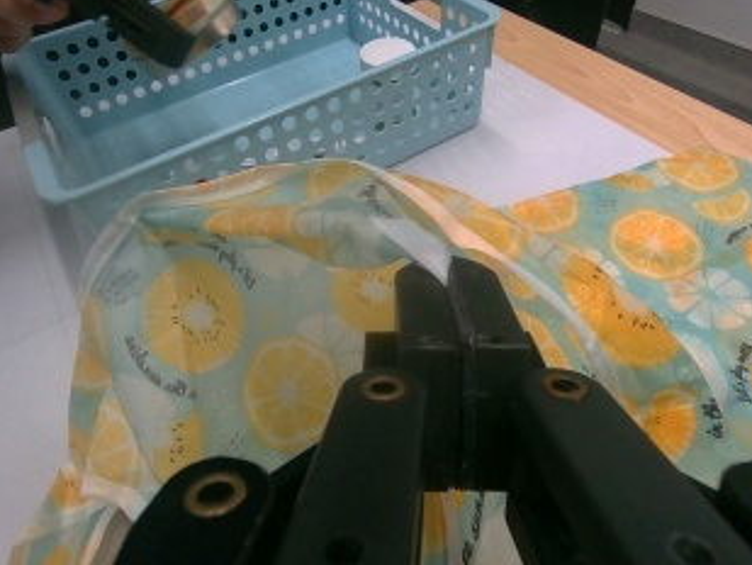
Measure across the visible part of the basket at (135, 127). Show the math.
Physical size: about 28.8 cm
Edge pixels: (22, 139), (492, 32)
Size in pixels = sqrt((492 - 22)^2 + (139 - 32)^2) = 482 px
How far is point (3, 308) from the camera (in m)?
0.325
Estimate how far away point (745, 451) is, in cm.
22.9
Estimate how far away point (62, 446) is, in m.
0.261
